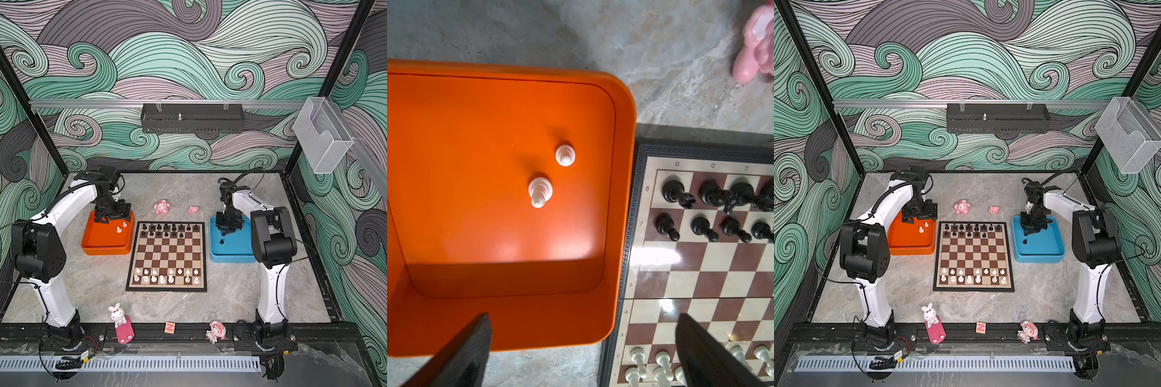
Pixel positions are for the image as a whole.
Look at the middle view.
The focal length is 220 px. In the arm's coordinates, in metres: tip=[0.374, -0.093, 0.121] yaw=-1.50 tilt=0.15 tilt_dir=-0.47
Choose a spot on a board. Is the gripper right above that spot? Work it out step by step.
Board: pixel (747, 271)
Where the gripper would land: (571, 216)
Gap right in the image: about 0.177 m
Gap up in the image: about -0.059 m
Image right, in the arm's axes = (cos(yaw), sin(yaw)) = (cos(-1.50), sin(-1.50)) = (0.071, -0.997)
Image up, in the arm's axes = (-sin(yaw), cos(yaw)) = (0.997, 0.071)
Move = gap right * image right + gap up * image up = 0.177 * (0.071, -0.997) + (-0.059) * (0.997, 0.071) = (-0.046, -0.181) m
Goal = tip + move = (0.374, -0.093) + (-0.046, -0.181) = (0.328, -0.274) m
Distance to move = sqrt((-0.046)^2 + (-0.181)^2) = 0.187 m
Lined up (within 0.02 m)? 0.187 >= 0.02, so no
